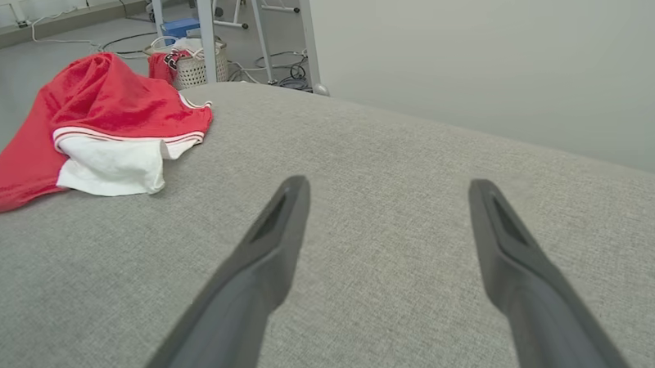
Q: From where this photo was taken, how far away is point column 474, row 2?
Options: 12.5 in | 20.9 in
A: 20.9 in
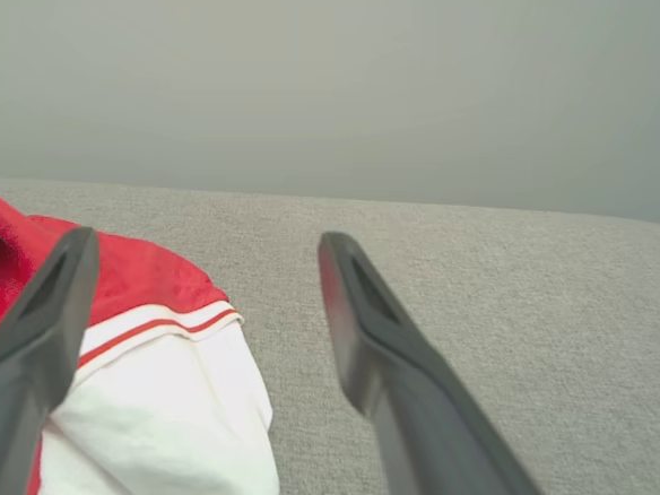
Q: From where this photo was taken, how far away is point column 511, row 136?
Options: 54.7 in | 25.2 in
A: 25.2 in
